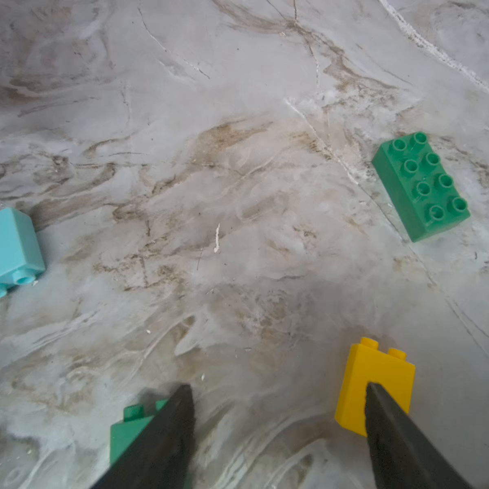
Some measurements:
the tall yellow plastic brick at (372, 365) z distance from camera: 144 mm
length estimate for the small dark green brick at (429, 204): 63 mm
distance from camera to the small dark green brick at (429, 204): 171 mm
